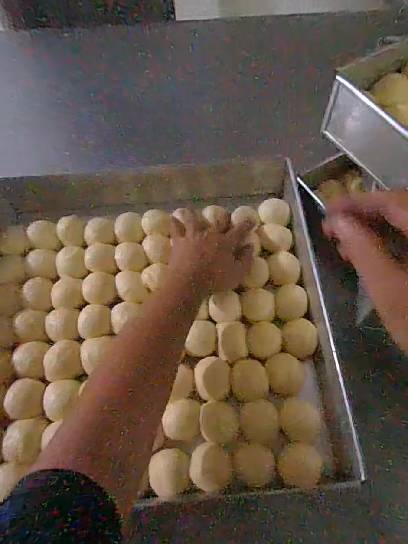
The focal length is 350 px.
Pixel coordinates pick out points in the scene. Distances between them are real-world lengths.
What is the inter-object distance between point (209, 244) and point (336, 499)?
0.320 metres

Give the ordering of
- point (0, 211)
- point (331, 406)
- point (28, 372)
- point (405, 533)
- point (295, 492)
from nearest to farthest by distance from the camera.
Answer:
point (405, 533) < point (295, 492) < point (331, 406) < point (28, 372) < point (0, 211)

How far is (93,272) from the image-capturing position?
1.506ft

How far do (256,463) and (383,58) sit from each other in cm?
46.6

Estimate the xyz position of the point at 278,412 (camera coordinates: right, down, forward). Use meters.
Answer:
(0.082, 0.156, 0.363)

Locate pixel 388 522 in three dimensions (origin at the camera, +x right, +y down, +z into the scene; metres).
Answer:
(0.162, 0.220, 0.272)

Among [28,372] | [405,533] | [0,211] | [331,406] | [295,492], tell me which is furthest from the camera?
[0,211]

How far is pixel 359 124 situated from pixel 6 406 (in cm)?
48.1

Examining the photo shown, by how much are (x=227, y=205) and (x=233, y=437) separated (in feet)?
1.014

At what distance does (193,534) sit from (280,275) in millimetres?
307

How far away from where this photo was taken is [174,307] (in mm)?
426

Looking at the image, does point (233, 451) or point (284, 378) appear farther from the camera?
point (284, 378)

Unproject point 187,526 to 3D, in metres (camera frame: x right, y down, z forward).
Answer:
(-0.017, 0.252, 0.316)

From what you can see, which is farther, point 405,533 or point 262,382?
point 262,382

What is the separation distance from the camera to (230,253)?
458 millimetres

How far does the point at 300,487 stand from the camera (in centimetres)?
31.8

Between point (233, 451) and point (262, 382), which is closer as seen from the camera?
point (233, 451)

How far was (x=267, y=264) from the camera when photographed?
456 mm

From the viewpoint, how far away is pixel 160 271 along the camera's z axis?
0.451m

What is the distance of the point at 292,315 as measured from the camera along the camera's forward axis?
41.9cm

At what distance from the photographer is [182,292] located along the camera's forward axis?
1.424 feet

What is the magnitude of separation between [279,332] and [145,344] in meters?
0.161

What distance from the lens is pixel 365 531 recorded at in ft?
0.914
